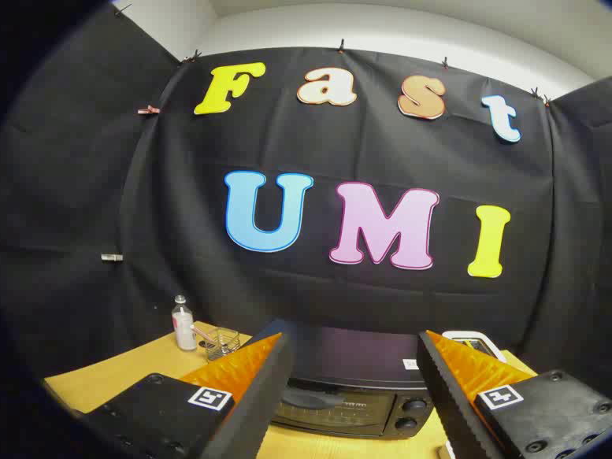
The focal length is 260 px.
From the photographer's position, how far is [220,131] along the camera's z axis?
94.9 centimetres

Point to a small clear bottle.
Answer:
(183,325)

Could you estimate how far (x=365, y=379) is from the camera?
0.31 meters

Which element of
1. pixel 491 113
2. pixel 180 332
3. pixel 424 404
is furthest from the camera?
pixel 491 113

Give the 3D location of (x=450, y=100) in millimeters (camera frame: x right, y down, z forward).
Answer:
(568, -631, 823)

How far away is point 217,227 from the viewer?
94.0 cm

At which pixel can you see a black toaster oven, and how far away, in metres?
[352, 394], 0.295 metres

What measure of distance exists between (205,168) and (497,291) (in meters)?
1.26

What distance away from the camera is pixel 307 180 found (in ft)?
2.93

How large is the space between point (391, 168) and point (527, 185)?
0.60 metres

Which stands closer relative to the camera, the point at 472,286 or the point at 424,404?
the point at 424,404

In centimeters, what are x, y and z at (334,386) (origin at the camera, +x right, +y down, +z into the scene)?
(2.8, 25.8, 30.4)

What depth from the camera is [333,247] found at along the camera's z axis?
2.853 feet

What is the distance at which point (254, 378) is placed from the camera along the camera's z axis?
0.09m

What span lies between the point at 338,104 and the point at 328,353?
0.94 metres

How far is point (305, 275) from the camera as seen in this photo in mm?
880

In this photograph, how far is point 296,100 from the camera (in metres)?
0.91

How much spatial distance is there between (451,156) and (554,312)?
2.982ft

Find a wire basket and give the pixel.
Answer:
(221, 343)

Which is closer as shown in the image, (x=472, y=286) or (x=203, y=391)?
(x=203, y=391)
